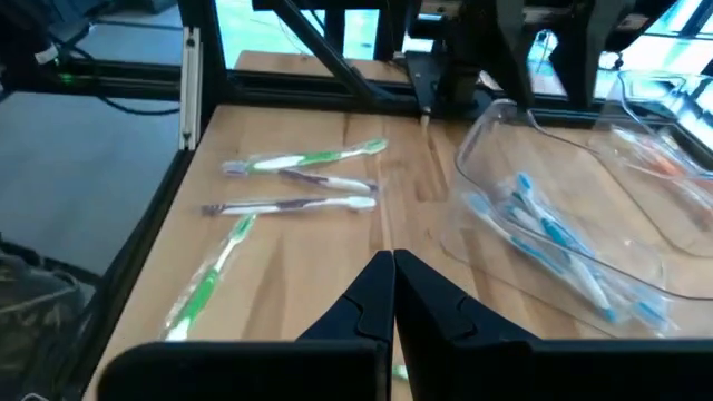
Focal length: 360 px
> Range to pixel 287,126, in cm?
The depth is 49.9 cm.
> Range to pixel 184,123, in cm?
The depth is 44.8 cm.
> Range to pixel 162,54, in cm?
The depth is 227.7 cm.
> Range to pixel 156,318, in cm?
The depth is 29.3 cm.
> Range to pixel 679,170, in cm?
The depth is 49.3 cm.
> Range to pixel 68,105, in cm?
The depth is 182.0 cm.
